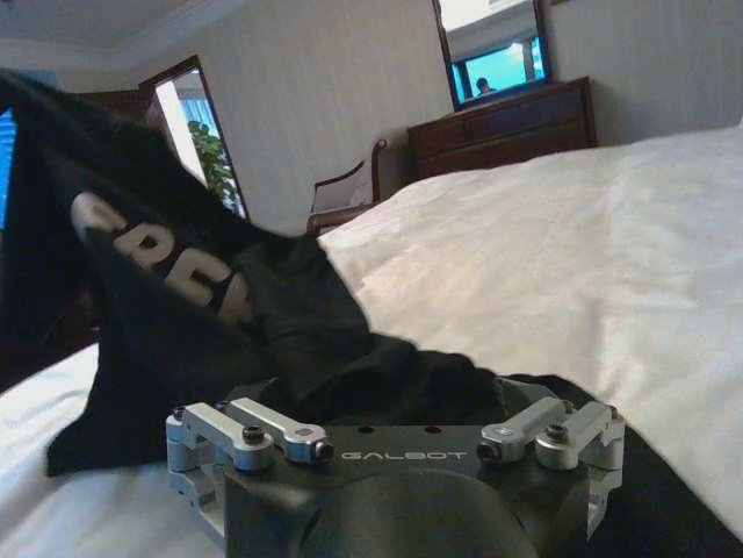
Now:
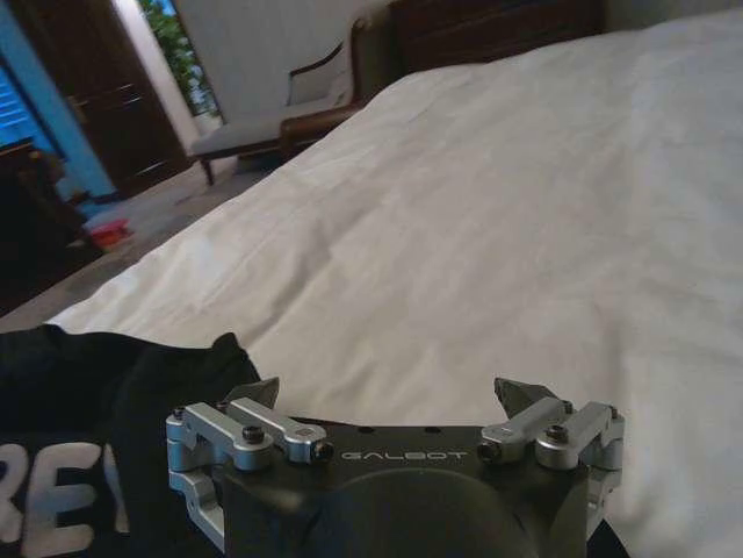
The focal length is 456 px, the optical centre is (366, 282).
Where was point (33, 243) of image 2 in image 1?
[61, 324]
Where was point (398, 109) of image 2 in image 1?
[416, 199]
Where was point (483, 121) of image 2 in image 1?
[490, 201]
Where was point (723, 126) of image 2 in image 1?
[682, 190]
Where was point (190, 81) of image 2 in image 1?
[224, 191]
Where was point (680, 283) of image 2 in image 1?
[646, 277]
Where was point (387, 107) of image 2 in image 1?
[406, 198]
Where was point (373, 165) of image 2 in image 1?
[396, 230]
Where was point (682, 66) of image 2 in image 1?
[652, 160]
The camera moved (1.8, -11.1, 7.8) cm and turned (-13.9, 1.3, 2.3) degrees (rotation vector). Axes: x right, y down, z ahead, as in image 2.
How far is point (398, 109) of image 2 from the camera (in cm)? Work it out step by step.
Same point in image 1: (416, 199)
Lens distortion: small
Corrected for the turn = (416, 199) rotated by (13.9, -1.3, -2.3) degrees = (403, 75)
Disparity in y = 75 - 109 = -34 px
Pixels from centre = 75 - 282 = -207 px
Depth = (focal length * move down - pixels from centre * move ahead) / disparity = (456 * (-11.1) - (-207) * 7.8) / (-34) = (-5061.6 - (-1614.6)) / (-34) = -3447 / (-34) = 101.4 cm
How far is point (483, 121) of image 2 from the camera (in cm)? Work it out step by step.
Same point in image 1: (490, 201)
Lens distortion: small
Corrected for the turn = (490, 201) rotated by (13.9, -1.3, -2.3) degrees = (482, 75)
Disparity in y = 75 - 121 = -46 px
Pixels from centre = 75 - 282 = -207 px
Depth = (focal length * move down - pixels from centre * move ahead) / disparity = (456 * (-11.1) - (-207) * 7.8) / (-46) = (-5061.6 - (-1614.6)) / (-46) = -3447 / (-46) = 74.9 cm
